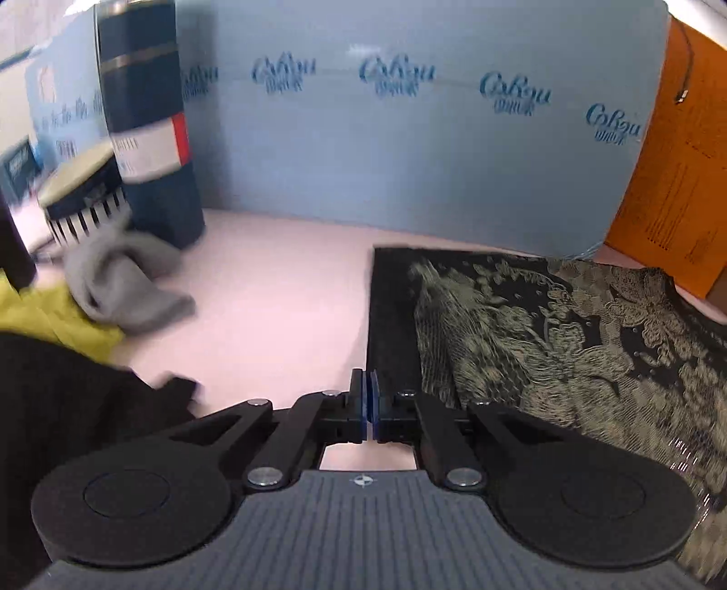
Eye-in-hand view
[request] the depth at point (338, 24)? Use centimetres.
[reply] It's about 16.9 centimetres away.
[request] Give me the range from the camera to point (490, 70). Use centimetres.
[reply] Somewhere near 17.7 centimetres.
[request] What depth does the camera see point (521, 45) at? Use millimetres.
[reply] I'd say 156 millimetres.
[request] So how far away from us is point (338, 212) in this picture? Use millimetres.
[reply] I'd estimate 291 millimetres.
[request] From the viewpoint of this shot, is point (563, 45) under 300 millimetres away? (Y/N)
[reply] Y
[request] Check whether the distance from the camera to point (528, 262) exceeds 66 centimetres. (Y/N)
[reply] N
